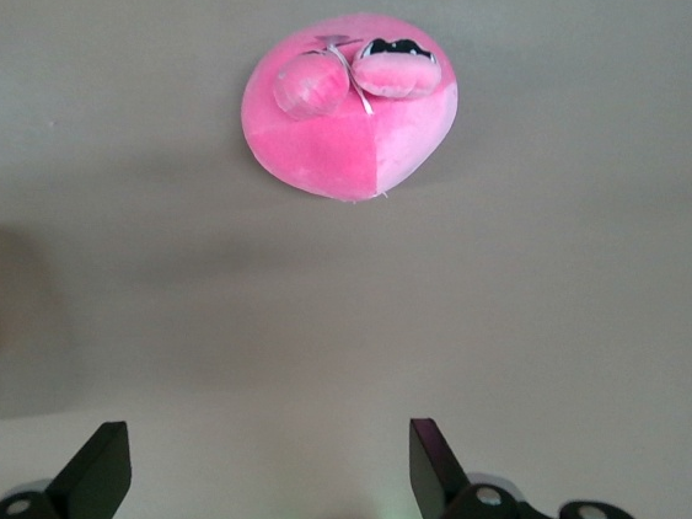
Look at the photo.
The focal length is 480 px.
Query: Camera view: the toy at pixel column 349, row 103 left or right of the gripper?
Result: right
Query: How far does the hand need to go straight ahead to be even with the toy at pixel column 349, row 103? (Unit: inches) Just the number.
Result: 7
